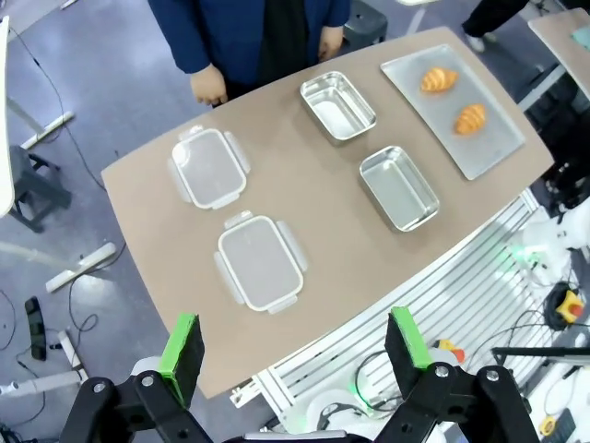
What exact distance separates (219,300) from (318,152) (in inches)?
15.99

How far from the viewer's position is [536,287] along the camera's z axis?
85.8 centimetres

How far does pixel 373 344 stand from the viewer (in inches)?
31.78

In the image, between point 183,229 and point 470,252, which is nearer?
point 183,229

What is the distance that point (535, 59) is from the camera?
7.198 feet

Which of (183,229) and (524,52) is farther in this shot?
(524,52)

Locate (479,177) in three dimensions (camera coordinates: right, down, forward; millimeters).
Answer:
(496, -131, 797)

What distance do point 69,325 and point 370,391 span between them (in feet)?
5.18

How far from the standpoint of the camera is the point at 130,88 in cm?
182.4

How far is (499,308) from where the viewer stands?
848 millimetres

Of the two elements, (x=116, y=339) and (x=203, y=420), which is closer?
(x=203, y=420)

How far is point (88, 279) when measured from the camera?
5.071ft

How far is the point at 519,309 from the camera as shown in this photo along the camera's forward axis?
851 mm

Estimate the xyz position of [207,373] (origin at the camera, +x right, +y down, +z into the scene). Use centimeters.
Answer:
(-18.1, 30.5, 63.6)

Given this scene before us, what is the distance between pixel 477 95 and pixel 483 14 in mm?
1676

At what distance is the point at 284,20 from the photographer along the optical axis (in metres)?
0.69

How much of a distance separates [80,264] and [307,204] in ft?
4.53
